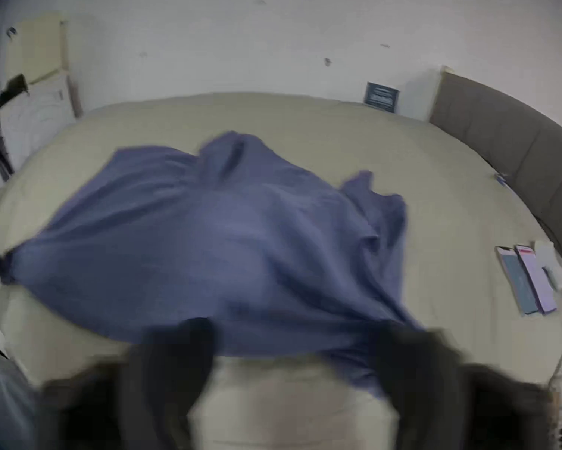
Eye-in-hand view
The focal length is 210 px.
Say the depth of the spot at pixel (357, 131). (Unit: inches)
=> About 20.4 in
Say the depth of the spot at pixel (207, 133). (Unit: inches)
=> About 17.7 in
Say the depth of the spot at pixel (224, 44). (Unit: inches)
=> About 29.4 in
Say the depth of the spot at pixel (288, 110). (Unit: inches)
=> About 24.1 in
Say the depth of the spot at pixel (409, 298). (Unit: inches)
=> About 8.0 in
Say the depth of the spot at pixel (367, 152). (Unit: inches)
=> About 16.8 in
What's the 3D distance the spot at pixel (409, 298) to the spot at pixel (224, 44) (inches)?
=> About 45.8 in
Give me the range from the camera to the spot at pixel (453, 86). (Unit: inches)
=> About 23.7 in
